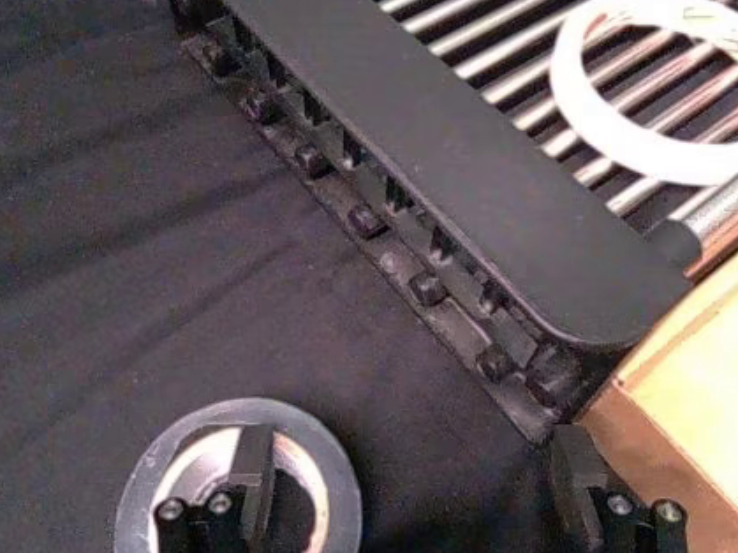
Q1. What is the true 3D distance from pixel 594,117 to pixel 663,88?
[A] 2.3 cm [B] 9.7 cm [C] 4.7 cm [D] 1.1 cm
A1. [C]

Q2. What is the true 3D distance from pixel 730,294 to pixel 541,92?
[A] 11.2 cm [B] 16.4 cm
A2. [A]

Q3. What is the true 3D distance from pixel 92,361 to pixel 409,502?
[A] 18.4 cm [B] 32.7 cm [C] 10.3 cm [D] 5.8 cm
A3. [C]

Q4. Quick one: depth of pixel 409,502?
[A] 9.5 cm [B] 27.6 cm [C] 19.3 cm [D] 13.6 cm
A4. [C]

